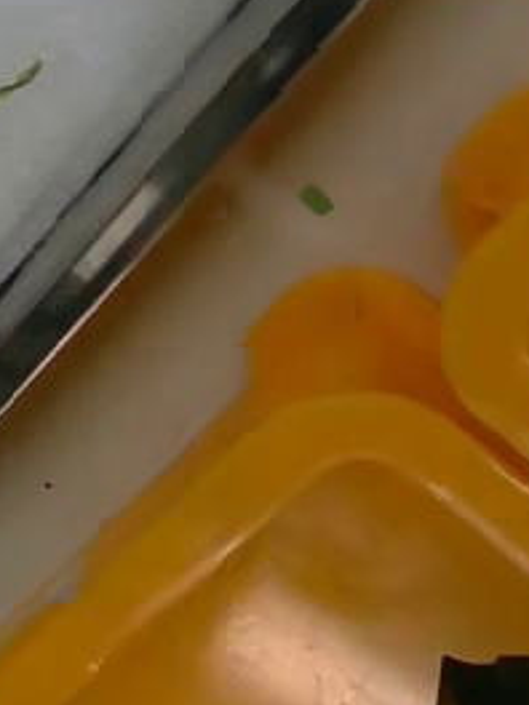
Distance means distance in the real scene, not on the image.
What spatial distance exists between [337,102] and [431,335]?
0.190 feet

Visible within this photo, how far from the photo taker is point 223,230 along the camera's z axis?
0.817 feet

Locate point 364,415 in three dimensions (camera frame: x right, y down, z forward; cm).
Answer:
(1.7, 1.0, 19.1)

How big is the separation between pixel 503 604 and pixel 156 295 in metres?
0.125

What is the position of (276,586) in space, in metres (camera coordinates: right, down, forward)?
(0.003, 0.062, 0.300)

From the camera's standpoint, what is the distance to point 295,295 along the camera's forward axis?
25.6cm

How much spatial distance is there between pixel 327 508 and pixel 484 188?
98 millimetres

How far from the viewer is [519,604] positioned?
11.63 inches

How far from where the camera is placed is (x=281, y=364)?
0.830 ft

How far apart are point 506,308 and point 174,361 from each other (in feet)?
0.362

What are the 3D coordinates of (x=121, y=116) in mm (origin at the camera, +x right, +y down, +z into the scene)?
(-31, -51, 222)

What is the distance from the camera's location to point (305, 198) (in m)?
0.243

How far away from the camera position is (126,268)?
0.220 metres

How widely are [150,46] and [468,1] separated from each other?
0.068 meters

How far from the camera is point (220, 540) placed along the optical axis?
0.686 ft

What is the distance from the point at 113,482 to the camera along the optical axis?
0.290m

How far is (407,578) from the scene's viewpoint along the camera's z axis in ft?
0.964

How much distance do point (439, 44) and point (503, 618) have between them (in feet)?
0.516
